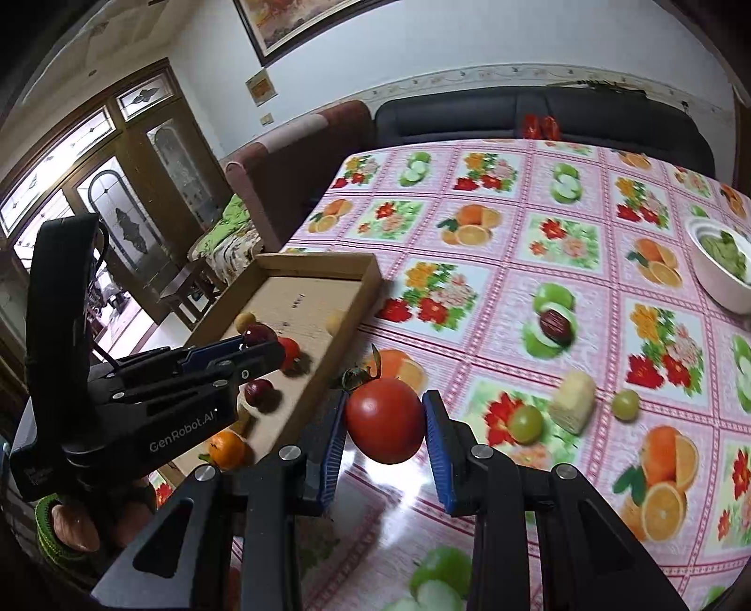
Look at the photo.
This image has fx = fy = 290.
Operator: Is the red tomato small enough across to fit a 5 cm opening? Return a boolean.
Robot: true
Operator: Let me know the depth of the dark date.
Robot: 20.4 cm
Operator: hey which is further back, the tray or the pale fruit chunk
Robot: the tray
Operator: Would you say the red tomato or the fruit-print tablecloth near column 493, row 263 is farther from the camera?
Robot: the fruit-print tablecloth
